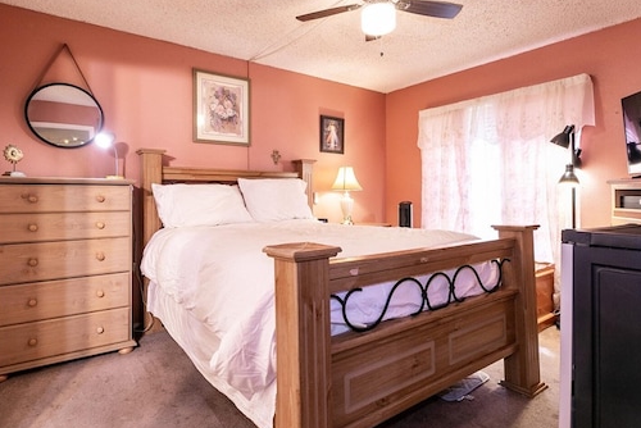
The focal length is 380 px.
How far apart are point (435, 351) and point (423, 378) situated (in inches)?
4.9

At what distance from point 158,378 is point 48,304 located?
0.82 meters

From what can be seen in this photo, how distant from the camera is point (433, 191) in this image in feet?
14.3

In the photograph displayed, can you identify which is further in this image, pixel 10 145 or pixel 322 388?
pixel 10 145

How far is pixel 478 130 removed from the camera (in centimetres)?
388

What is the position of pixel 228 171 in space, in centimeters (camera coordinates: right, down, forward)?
(-83, -39, 347)

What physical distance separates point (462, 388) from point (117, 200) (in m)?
2.41

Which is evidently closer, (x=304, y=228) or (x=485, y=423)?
(x=485, y=423)

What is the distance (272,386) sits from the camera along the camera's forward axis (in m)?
1.38

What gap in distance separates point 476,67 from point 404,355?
339 centimetres

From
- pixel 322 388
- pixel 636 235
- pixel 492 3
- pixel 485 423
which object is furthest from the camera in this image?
pixel 492 3

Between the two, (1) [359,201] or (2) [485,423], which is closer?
(2) [485,423]

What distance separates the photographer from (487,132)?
3.81m

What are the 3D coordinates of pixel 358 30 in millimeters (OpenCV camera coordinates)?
(307, -1493, 3045)

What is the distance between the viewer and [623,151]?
2981 millimetres

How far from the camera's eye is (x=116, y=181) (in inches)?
99.7

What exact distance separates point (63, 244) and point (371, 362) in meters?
2.03

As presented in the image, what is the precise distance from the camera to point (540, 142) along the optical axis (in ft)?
11.3

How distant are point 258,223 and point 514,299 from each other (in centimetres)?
186

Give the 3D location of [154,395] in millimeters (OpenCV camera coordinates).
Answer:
(-879, 956, 2080)

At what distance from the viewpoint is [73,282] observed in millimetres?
2426

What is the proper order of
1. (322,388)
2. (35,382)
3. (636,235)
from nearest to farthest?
1. (636,235)
2. (322,388)
3. (35,382)

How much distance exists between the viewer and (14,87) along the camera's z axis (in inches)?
105
